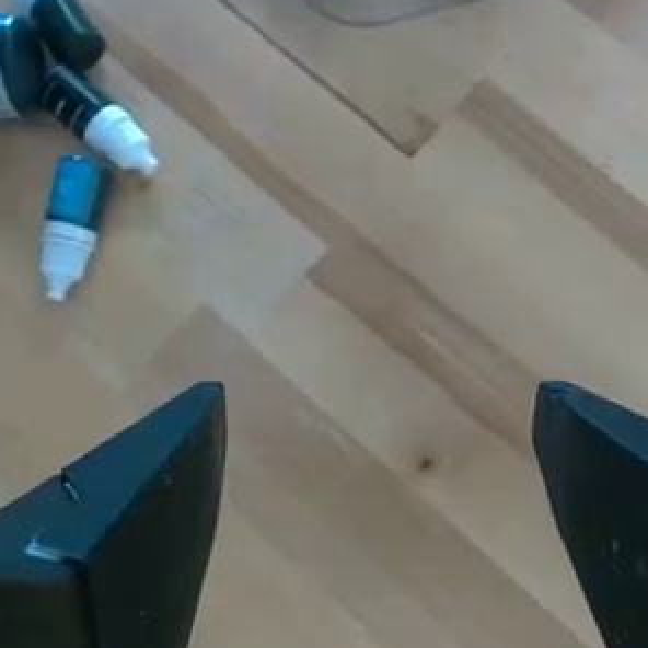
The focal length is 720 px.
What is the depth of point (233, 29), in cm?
26.8
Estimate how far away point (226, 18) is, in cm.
26.8
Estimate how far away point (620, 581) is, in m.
0.083
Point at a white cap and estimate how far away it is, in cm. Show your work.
Pixel: (66, 239)
Edge pixels: (53, 301), (72, 226)
Span in pixels = √((72 − 53)² + (301 − 226)²) = 77 px
Real span ≈ 2.6 cm
Depth = focal length × real span ÷ span in pixels = 720 × 2.6 ÷ 77 = 24.3 cm
